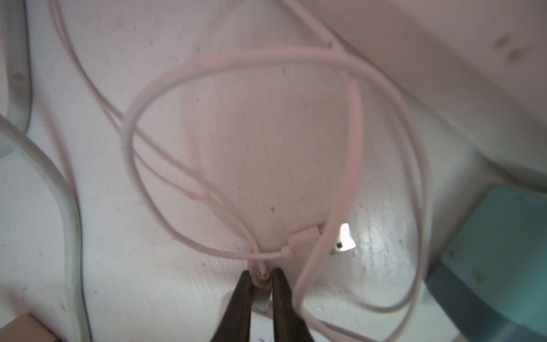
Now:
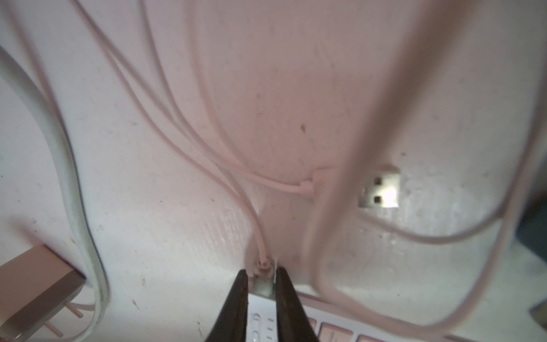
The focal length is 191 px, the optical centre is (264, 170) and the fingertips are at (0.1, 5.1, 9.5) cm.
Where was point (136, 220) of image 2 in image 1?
[131, 284]
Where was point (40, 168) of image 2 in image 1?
[45, 239]
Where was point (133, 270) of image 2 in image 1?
[122, 335]
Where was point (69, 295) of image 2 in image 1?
out of view
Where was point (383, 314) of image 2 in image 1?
out of view
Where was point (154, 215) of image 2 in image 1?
[150, 278]
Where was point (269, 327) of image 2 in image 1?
out of view
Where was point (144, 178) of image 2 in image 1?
[144, 246]
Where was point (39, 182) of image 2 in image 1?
[41, 250]
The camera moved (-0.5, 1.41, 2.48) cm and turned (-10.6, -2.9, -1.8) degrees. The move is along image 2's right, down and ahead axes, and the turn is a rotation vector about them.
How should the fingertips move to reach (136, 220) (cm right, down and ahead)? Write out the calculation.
Same point in image 1: (131, 284)
Lens distortion: small
Corrected for the turn = (131, 284) rotated by (10.6, 2.9, 1.8) degrees = (152, 234)
Parallax in x = 152 − 136 = 16 px
Pixels from centre = 152 − 264 = -112 px
Depth = (focal length × move right − pixels from centre × move ahead) / parallax = (191 × (-0.5) − (-112) × 2.48) / 16 = (-95.5 − (-277.76)) / 16 = 182.26 / 16 = 11.4 cm
Right of the camera ≈ -7.6 cm
Down from the camera ≈ 2.8 cm
Offset = (right, down, depth) − fingertips = (-7.6, 2.8, 11.4) − (0.1, 5.1, 9.5) = (-7.7, -2.3, 1.9) cm
Is that point where the fingertips would close? no
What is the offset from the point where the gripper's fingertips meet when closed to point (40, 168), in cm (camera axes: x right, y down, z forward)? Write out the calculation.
Same point in image 1: (45, 239)
Lens distortion: small
Corrected for the turn = (45, 239) rotated by (10.6, 2.9, 1.8) degrees = (73, 193)
Parallax in x = 73 − 40 = 33 px
Pixels from centre = 73 − 264 = -191 px
Depth = (focal length × move right − pixels from centre × move ahead) / parallax = (191 × (-0.5) − (-191) × 2.48) / 33 = (-95.5 − (-473.68)) / 33 = 378.18 / 33 = 11.5 cm
Right of the camera = (x − centre x) × depth / focal length = (40 − 264) × 11.5 / 191 = -13.5 cm
Down from the camera = (y − centre y) × depth / focal length = (168 − 170) × 11.5 / 191 = -0.1 cm
Offset = (right, down, depth) − fingertips = (-13.5, -0.1, 11.5) − (0.1, 5.1, 9.5) = (-13.6, -5.2, 2.0) cm
Is that point where the fingertips would close? no
